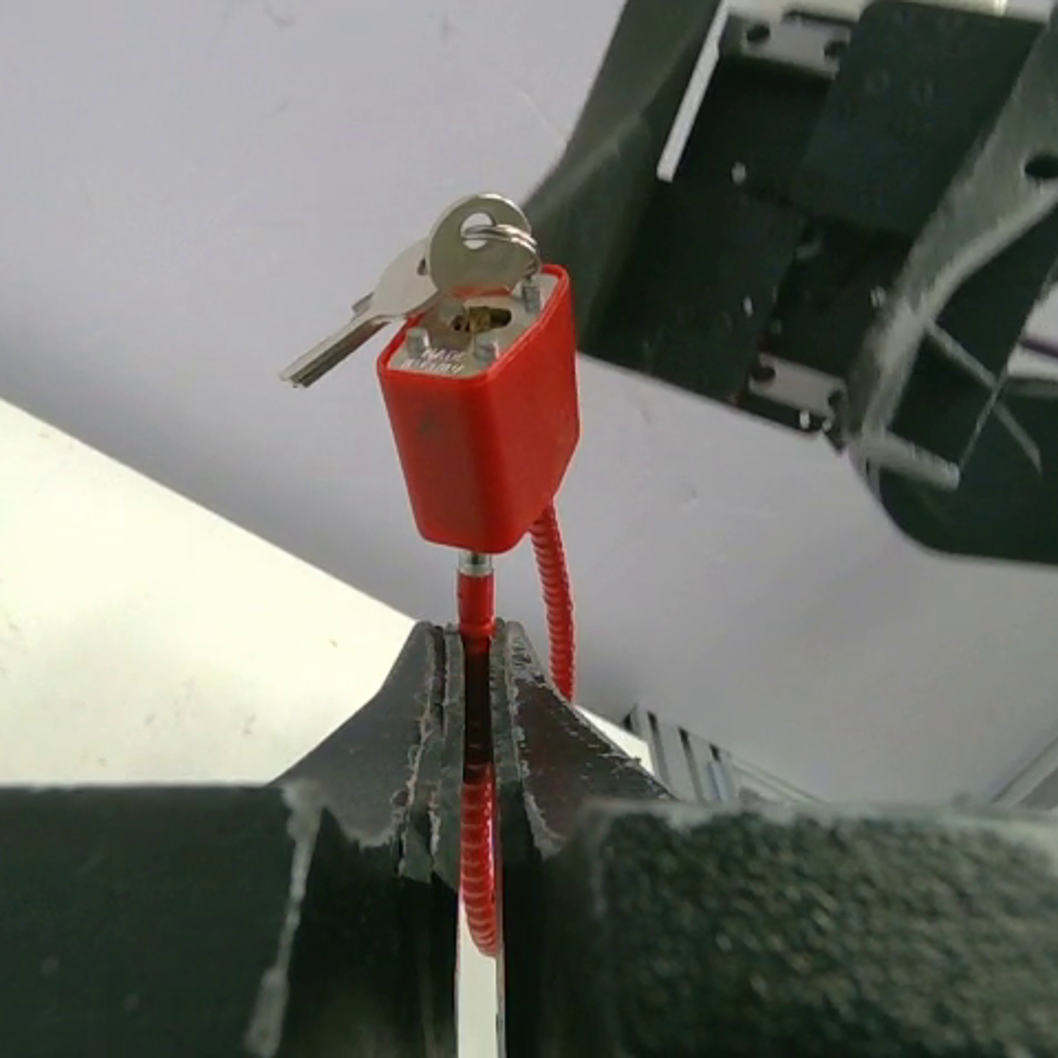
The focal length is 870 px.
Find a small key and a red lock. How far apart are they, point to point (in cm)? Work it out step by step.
Small key: at (406, 292), depth ≈ 11.5 cm
Red lock: at (481, 395), depth ≈ 10.3 cm
Difference across the image ≈ 1.9 cm
Depth difference = 11.5 - 10.3 = 1.2 cm
Total distance = √(difference across the image² + depth difference²) = √(1.9² + 1.2²) = 2.2 cm
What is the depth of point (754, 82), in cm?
21.6
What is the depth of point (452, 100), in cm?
52.2
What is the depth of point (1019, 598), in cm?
62.5
